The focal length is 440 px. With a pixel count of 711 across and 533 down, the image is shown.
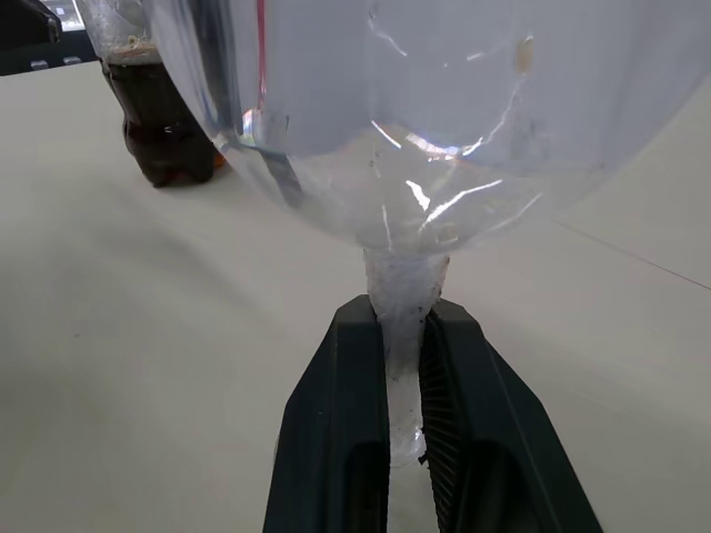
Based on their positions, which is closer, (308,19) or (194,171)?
(308,19)

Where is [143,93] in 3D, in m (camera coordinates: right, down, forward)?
(-0.117, -0.098, 0.249)

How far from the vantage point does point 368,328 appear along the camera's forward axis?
7.6cm

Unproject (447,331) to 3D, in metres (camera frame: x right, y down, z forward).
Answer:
(0.017, 0.011, 0.076)

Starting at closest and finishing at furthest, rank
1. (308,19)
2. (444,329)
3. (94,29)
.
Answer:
1. (308,19)
2. (444,329)
3. (94,29)

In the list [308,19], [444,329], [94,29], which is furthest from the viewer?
[94,29]

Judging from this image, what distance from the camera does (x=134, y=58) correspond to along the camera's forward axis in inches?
9.55

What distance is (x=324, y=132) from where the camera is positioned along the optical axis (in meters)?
0.06

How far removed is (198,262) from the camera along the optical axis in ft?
0.74

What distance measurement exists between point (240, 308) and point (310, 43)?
0.15 metres

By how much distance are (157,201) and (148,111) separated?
55 mm

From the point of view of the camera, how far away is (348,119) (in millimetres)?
61

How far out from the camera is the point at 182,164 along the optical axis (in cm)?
27.2

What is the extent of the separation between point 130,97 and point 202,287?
12.7cm

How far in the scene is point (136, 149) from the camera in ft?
0.87

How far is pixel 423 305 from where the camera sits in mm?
80

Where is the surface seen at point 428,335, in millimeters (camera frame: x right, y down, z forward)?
(15, 13, 82)

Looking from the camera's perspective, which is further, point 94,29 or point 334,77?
point 94,29

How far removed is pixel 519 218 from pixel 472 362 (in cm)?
2.5

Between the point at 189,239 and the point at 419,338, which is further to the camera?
the point at 189,239

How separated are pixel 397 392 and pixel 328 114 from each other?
0.06m

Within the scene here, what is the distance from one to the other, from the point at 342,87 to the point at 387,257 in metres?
0.03

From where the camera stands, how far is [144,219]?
0.26m
